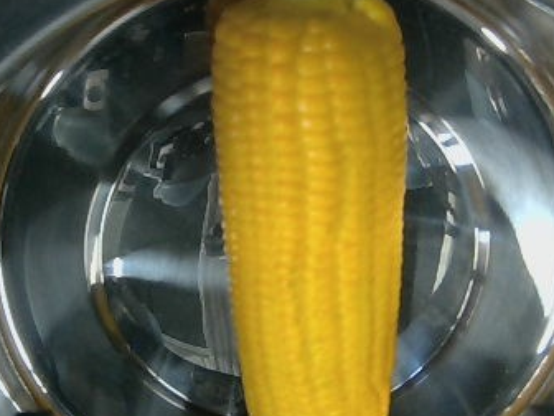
Where along the depth axis is the spot at column 89, row 164, counting from the camera in millimeters? Leave out the unit.
239
Where along the depth axis is the spot at column 389, row 332, counting from the camera in millimeters? Leave out the unit.
221
Where along the depth axis is the spot at column 84, row 85, counting from the camera in millimeters? Leave out the unit.
221
